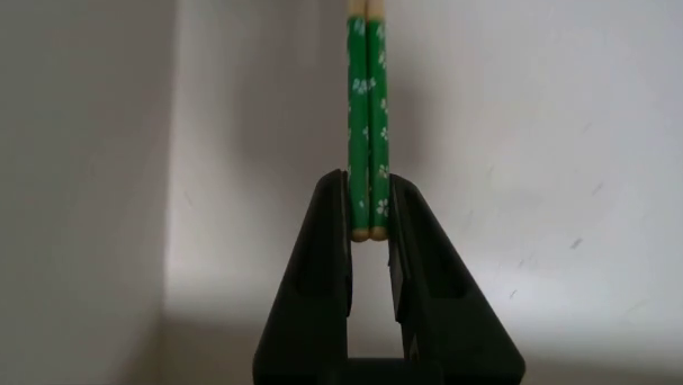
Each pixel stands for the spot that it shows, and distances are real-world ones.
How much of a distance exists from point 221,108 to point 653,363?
10.84 inches

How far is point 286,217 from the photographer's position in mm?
207

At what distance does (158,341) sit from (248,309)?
0.057 meters

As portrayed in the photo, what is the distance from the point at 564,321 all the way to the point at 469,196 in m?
0.089

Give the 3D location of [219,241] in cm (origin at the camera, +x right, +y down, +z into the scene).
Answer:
(-6.9, 2.8, 20.7)

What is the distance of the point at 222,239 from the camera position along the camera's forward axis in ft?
0.679

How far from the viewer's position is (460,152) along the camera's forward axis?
212 mm

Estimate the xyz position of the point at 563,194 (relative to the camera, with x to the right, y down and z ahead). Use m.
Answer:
(0.128, 0.001, 0.213)

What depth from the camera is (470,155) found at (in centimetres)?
21.3

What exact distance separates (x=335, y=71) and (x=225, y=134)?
6.8 cm

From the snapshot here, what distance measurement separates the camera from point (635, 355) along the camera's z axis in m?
0.203

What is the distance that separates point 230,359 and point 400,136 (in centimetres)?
16.3

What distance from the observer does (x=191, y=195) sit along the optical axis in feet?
0.670

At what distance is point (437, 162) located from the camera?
8.35 inches

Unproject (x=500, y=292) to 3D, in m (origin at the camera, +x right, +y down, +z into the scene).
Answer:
(0.093, 0.059, 0.215)

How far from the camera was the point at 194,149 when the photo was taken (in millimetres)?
201

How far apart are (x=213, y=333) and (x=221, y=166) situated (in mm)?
98

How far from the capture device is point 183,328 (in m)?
0.214
